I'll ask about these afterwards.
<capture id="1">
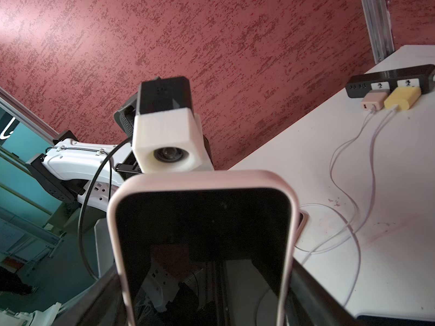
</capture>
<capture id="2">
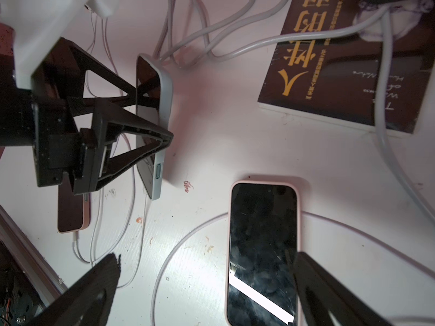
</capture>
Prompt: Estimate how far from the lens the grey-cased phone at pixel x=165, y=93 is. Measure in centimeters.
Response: 15.3

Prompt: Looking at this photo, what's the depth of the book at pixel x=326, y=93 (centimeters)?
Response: 20.8

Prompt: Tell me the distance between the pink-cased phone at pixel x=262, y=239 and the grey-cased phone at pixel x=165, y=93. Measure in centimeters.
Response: 17.0

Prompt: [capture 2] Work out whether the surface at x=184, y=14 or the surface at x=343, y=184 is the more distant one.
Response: surface at x=184, y=14

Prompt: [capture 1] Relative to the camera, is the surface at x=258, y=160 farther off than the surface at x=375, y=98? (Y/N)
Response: Y

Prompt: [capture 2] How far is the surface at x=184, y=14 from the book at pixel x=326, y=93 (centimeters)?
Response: 26.3

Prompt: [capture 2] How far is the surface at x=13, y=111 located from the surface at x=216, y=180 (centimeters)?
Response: 19.5

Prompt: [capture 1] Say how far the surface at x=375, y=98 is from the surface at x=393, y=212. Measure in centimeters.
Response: 27.6

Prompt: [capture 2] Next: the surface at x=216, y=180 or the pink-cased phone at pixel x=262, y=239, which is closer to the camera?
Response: pink-cased phone at pixel x=262, y=239

